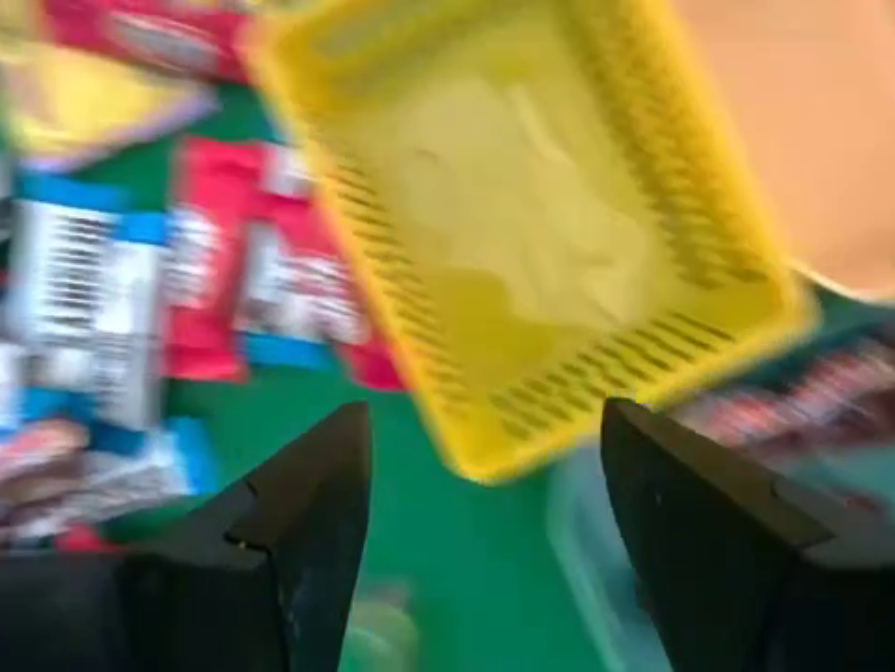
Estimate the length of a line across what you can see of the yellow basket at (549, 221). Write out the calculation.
Actual size: about 11.2 cm
Opposite edges: (355, 263), (705, 95)
Apparent size = sqrt((705 - 355)^2 + (263 - 95)^2) = 388 px
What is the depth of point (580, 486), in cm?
23.5
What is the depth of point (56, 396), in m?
0.233
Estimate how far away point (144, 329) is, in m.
0.231
